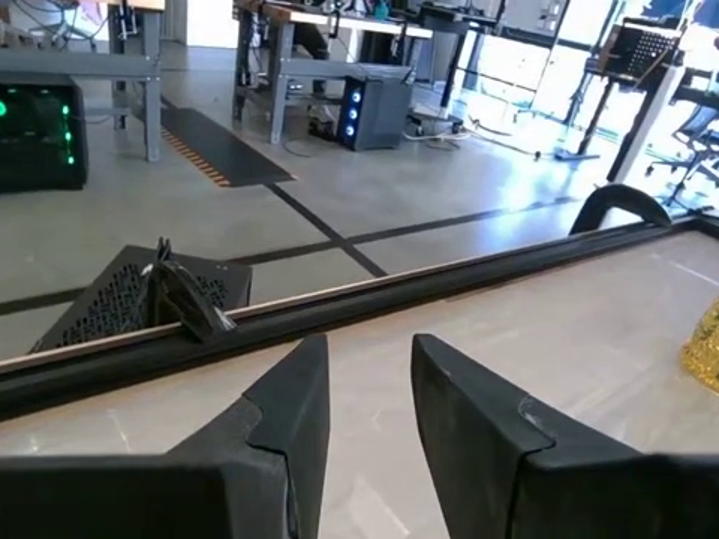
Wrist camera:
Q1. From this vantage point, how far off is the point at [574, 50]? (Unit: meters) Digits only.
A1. 3.684

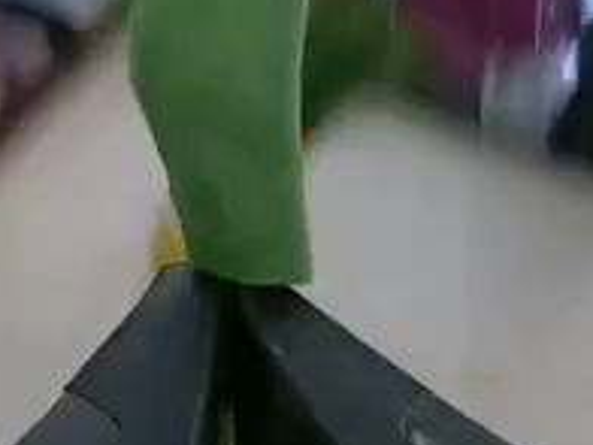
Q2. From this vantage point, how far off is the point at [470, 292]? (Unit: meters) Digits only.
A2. 0.604

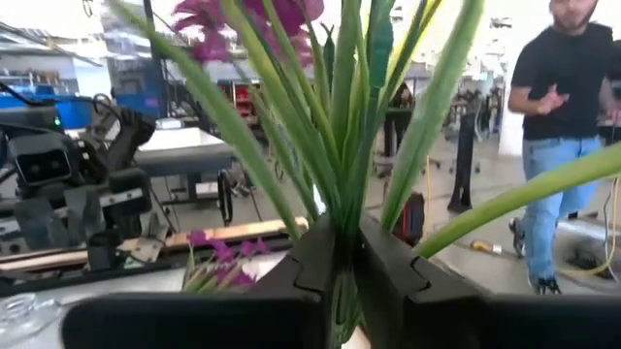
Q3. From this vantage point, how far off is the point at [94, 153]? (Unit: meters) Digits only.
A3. 0.475

